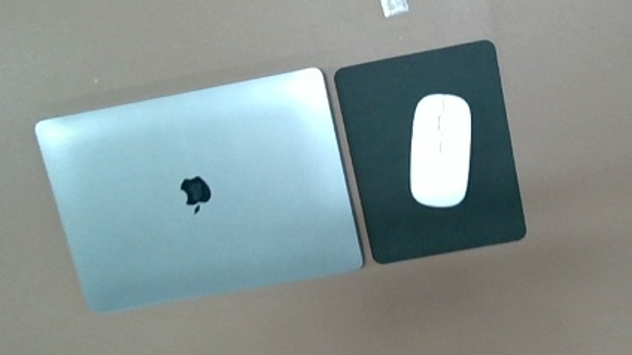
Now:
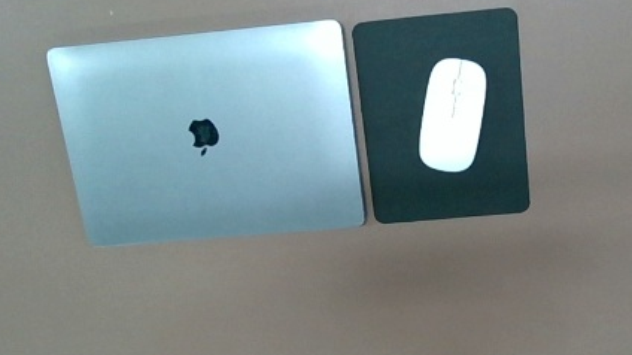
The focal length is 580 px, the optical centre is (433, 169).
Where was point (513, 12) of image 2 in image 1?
[490, 44]
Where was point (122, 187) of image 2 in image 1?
[119, 251]
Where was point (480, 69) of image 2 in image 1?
[463, 102]
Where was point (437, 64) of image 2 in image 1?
[420, 102]
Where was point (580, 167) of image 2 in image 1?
[572, 190]
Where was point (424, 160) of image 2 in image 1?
[416, 197]
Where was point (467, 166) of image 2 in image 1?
[460, 199]
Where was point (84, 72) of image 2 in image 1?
[72, 141]
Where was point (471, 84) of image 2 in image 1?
[456, 118]
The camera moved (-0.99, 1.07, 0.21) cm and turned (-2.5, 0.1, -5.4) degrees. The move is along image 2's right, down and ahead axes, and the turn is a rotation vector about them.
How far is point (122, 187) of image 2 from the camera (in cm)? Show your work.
In image 1: (119, 251)
Lens distortion: small
Without the rotation = (119, 251) rotated by (2.5, -0.1, 5.4) degrees = (114, 196)
Parallax in y = 196 - 187 = 9 px, too small to triangulate
Depth by eye ≈ 61.2 cm
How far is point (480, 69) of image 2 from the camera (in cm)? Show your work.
In image 1: (463, 102)
Lens distortion: small
Without the rotation = (463, 102) rotated by (2.5, -0.1, 5.4) degrees = (470, 79)
Parallax in x = 470 - 480 = -10 px
Pixels from centre = 470 - 433 = 37 px
Depth = (focal length · move right - pixels from centre · move ahead) / parallax = (580 · (-0.99) - 37 · 0.21) / (-10) = (-574.2 - 7.77) / (-10) = -581.97 / (-10) = 58.2 cm
